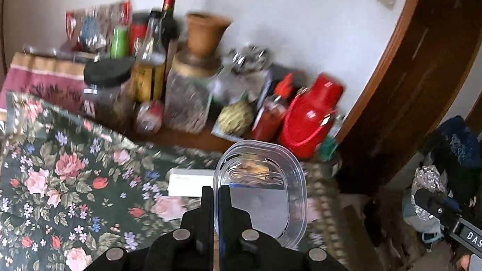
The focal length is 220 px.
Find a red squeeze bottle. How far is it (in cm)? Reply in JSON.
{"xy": [269, 119], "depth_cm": 43.9}
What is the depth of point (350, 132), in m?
1.606
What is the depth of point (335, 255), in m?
0.301
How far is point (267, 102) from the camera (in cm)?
44.0
